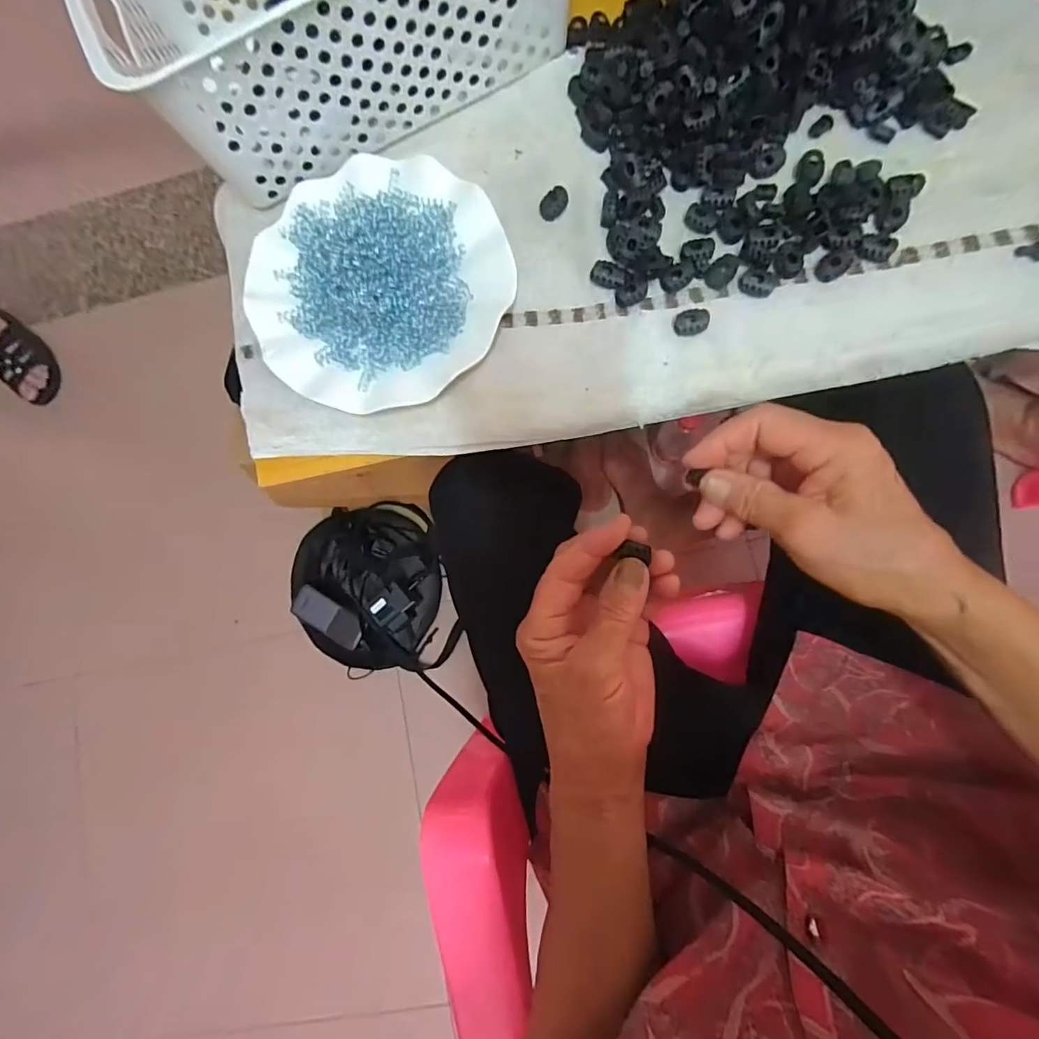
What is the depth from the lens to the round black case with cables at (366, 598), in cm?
81.8
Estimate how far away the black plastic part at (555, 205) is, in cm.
35.5
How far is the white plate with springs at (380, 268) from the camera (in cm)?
34.5
